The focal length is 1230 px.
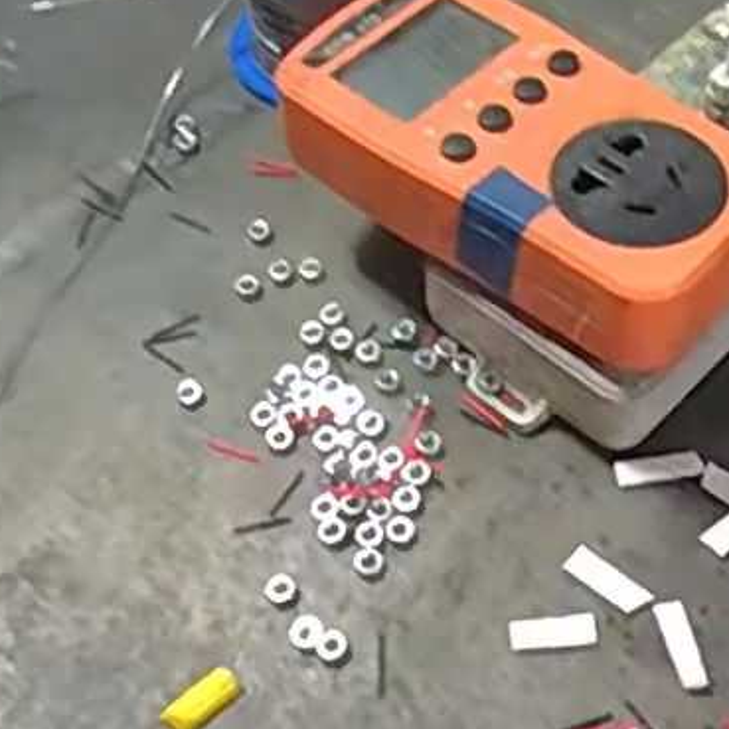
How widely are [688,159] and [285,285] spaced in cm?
13.0

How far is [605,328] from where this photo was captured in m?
0.288

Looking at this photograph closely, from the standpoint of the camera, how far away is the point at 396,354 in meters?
0.351

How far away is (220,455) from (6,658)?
73mm

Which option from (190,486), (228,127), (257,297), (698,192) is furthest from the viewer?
(228,127)

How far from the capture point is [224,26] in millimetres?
434

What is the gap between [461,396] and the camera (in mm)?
342

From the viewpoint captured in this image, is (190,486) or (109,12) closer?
(190,486)

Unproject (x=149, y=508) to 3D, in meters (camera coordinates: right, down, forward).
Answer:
(-0.056, 0.038, 0.333)

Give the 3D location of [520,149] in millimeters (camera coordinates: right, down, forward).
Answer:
(39, -54, 304)

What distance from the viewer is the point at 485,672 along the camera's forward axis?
0.293m

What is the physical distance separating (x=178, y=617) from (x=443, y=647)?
66 millimetres

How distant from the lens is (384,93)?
0.321 meters

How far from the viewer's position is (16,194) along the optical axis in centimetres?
41.1

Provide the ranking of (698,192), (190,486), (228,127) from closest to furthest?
(698,192), (190,486), (228,127)

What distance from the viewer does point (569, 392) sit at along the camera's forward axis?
0.319m

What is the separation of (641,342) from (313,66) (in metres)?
0.117

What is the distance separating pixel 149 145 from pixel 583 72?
15.9 centimetres

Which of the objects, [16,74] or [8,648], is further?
[16,74]

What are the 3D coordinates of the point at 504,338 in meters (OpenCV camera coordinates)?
(0.038, -0.007, 0.328)

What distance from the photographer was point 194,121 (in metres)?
0.420

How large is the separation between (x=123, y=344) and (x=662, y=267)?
0.538 feet
